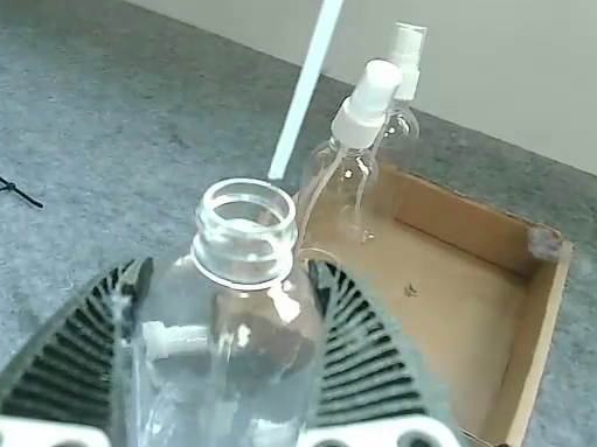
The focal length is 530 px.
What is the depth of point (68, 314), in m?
0.096
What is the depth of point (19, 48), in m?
0.547
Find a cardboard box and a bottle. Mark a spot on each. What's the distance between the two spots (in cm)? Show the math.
Cardboard box: pixel (469, 274), depth ~ 34.1 cm
Bottle: pixel (341, 173), depth ~ 27.7 cm
Offset in the image plane ~ 11.5 cm
Depth offset = 34.1 - 27.7 = 6.4 cm
Total distance = sqrt(offset in the image plane**2 + depth offset**2) = sqrt(11.5**2 + 6.4**2) = 13.2 cm
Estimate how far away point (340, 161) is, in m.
0.271
